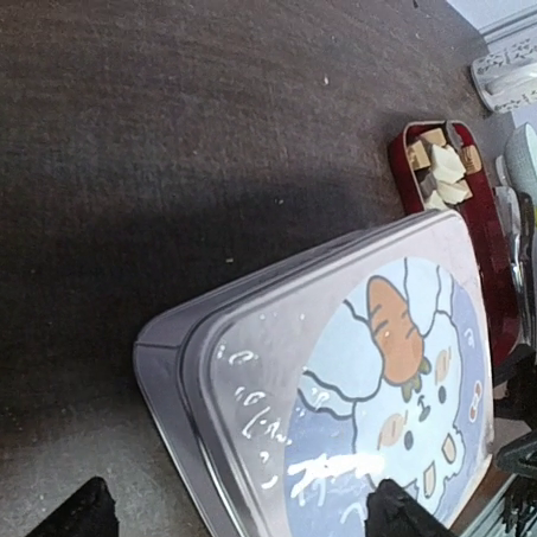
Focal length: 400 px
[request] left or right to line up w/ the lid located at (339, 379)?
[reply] right
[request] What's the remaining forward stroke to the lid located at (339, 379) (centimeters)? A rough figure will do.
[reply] approx. 5 cm
